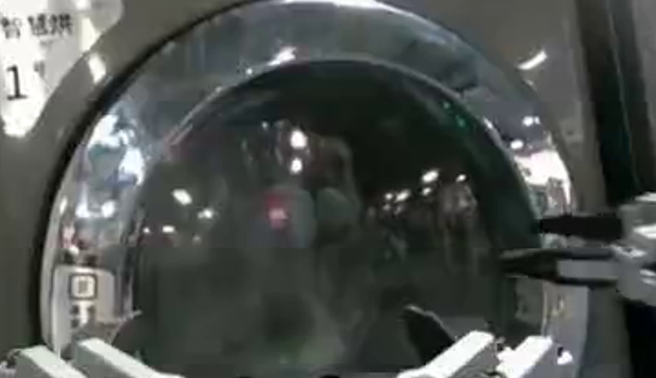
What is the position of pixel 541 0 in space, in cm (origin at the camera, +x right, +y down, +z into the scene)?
(23.4, -20.9, 70.0)

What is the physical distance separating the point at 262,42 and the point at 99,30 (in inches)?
5.89

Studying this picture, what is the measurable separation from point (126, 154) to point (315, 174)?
19.4 centimetres

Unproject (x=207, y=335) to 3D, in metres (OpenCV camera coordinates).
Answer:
(-0.121, 0.145, 0.591)

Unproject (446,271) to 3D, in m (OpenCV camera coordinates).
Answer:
(0.117, 0.083, 0.634)

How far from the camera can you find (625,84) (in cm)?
73.9

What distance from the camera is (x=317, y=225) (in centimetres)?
62.0

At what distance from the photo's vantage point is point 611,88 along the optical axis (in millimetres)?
753

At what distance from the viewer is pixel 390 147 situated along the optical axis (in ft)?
2.059

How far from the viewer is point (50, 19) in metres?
0.512

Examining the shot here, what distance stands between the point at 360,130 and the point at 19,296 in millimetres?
364

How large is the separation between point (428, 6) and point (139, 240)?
14.87 inches

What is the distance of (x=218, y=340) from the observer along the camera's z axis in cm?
59.4

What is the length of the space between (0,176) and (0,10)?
0.495 feet

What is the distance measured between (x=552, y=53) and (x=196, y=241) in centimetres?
44.2

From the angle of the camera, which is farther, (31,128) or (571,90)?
(571,90)

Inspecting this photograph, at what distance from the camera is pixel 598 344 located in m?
0.708

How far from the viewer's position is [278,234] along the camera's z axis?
0.609 m

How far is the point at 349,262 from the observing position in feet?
2.061
